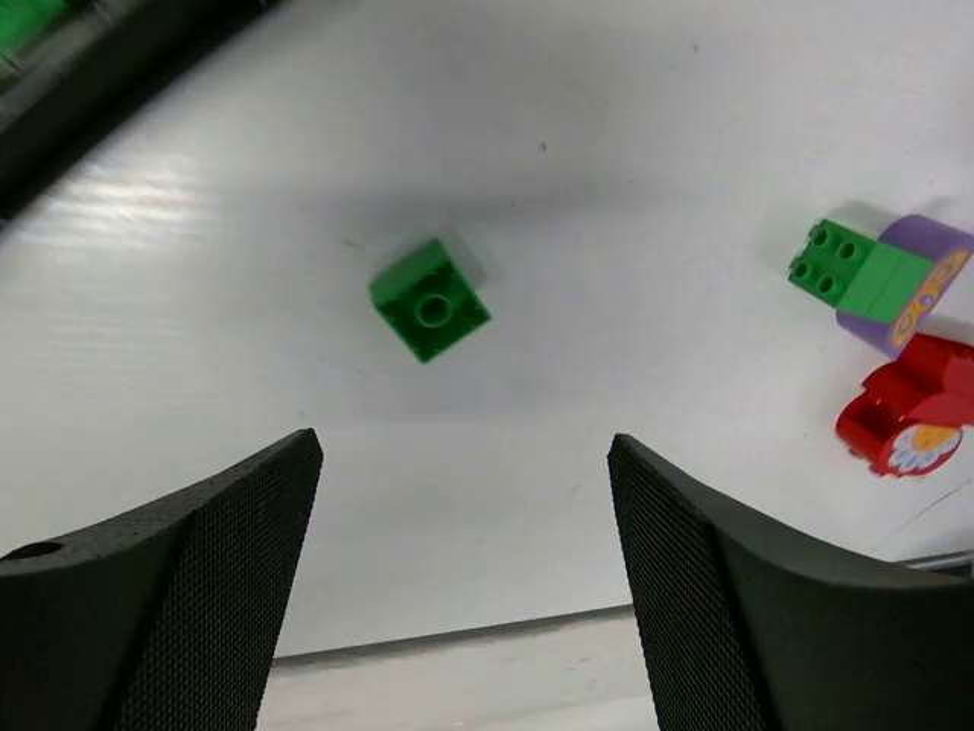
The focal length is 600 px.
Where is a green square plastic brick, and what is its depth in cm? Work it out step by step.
Pixel: (423, 297)
Edge pixels: (400, 262), (454, 342)
Size in pixels = sqrt((454 - 400)^2 + (342 - 262)^2) = 97 px
Real size: about 3.6 cm
Depth = focal length * real size / size in pixels = 600 * 3.6 / 97 = 22.3 cm
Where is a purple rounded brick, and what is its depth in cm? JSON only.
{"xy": [945, 244], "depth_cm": 25.9}
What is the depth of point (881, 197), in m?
0.27
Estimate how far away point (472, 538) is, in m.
0.32
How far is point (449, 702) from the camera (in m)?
0.39
